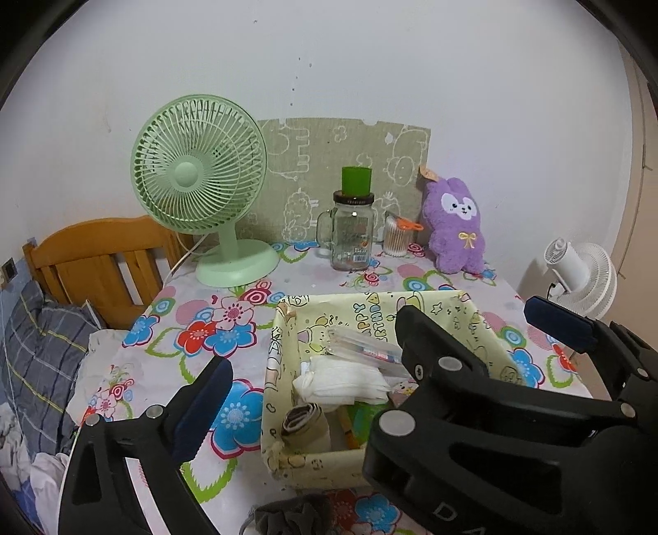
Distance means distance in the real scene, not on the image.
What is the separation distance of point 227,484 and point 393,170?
1.954 ft

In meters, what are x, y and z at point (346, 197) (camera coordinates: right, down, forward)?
(0.025, -0.148, 0.397)

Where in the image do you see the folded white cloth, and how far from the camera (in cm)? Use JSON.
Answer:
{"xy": [344, 382], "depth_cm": 19.2}

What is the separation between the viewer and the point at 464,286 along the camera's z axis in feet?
1.423

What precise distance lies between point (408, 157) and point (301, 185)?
0.244 m

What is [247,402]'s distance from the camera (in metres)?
0.240

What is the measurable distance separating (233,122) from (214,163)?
0.061 metres

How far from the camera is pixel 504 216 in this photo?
562mm

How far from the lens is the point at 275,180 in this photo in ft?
1.643

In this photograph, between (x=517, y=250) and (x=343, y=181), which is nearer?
(x=343, y=181)

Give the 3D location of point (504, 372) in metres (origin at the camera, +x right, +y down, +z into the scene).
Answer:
(0.144, 0.070, 0.166)

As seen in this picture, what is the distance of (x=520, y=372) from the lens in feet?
0.500

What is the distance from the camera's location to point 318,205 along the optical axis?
0.540 meters

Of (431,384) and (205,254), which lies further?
(205,254)

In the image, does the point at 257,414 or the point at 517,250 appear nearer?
the point at 257,414

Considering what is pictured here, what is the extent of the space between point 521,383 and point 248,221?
1.878 feet

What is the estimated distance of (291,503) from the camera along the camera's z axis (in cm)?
12.1

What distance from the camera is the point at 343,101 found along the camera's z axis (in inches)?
16.26
